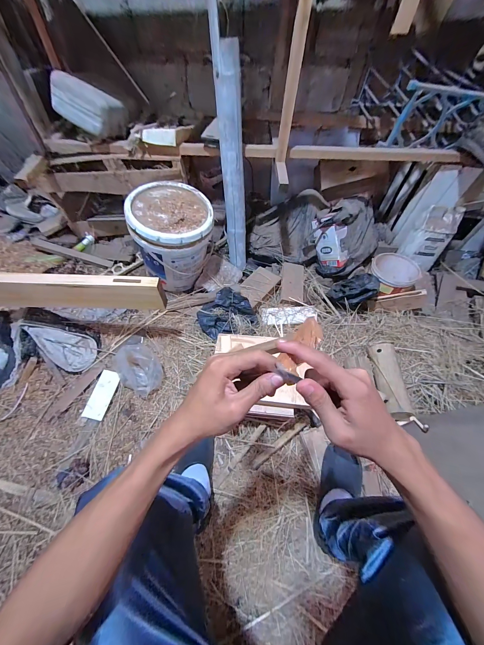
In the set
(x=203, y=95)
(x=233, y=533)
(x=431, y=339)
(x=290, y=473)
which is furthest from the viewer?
(x=203, y=95)

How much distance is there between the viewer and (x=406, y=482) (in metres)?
0.224

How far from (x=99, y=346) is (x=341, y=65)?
4.835ft

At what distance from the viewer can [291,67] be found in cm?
67.5

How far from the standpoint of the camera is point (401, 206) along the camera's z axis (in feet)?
3.588

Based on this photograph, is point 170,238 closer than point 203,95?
Yes

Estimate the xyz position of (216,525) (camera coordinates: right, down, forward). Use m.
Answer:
(-0.066, 0.528, 0.632)

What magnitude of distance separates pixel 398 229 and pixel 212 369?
48.42 inches

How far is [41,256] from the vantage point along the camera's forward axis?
1049 millimetres

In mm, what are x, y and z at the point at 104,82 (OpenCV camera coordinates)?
(-590, -1029, 1043)

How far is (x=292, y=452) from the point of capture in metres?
0.749

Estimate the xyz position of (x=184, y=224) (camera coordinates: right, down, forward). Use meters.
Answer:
(-0.195, -0.332, 0.828)

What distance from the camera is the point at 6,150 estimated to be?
1.209m

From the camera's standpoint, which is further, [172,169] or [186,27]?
[186,27]

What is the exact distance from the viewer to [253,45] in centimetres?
98.1

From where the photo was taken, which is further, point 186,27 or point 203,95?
point 203,95

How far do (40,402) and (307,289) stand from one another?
1076mm

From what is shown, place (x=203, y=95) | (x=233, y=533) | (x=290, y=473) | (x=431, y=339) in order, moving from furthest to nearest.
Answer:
(x=203, y=95), (x=431, y=339), (x=290, y=473), (x=233, y=533)

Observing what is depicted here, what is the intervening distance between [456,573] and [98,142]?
1238 millimetres

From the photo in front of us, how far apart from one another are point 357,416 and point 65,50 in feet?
5.211

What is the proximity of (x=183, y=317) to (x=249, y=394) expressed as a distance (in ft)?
2.685

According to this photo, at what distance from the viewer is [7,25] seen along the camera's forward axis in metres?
0.843

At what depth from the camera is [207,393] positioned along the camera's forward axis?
0.766ft
